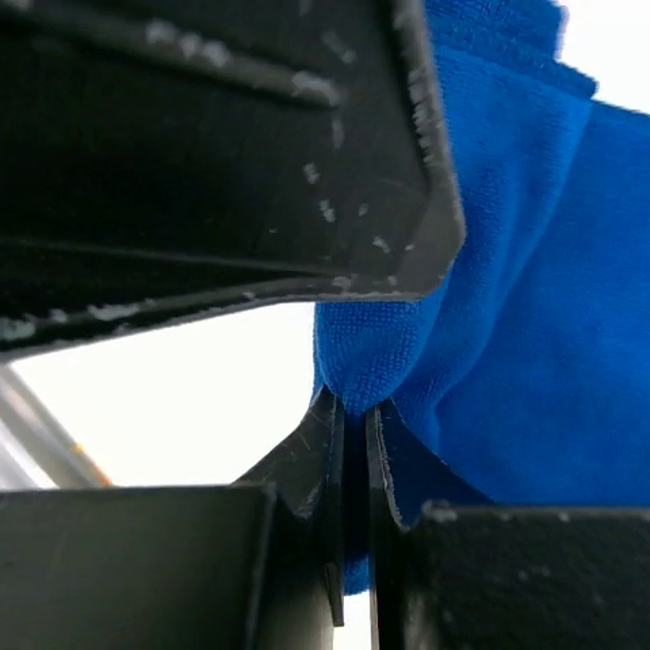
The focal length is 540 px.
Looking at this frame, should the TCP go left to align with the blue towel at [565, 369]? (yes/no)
no

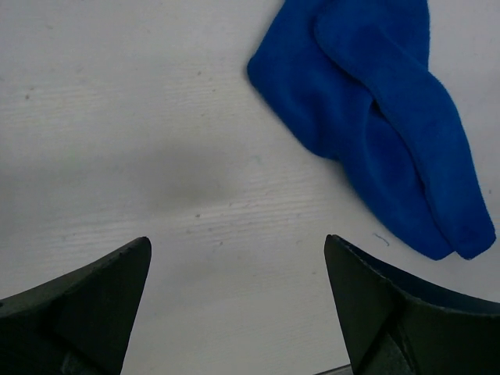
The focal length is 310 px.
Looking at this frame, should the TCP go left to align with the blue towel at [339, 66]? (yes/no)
no

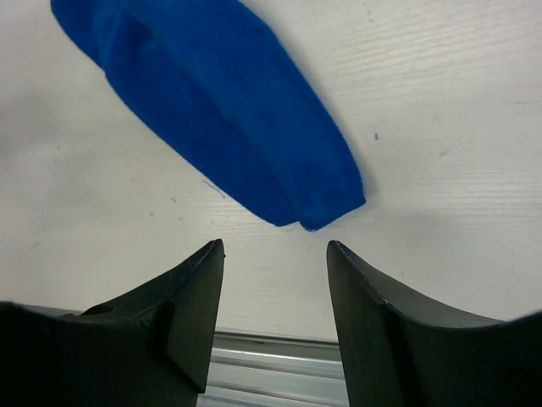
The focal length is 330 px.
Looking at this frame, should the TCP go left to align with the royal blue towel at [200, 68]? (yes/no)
yes

